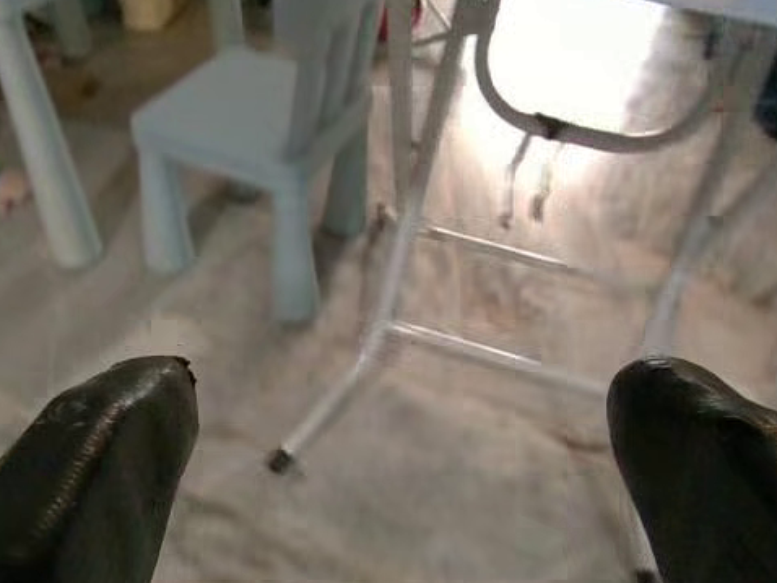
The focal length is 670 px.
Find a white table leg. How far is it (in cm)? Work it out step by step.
Location: (64, 211)
Edges: (1, 21), (82, 265)
Size in the image = √((82 − 1)² + (265 − 21)²) = 257 px
True size ≈ 39.5 cm
Distance from the camera = focal length × true size ÷ size in the image = 670 × 39.5 ÷ 257 = 103.0 cm
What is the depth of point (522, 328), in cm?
113.5
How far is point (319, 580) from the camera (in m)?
0.839
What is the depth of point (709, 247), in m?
0.767
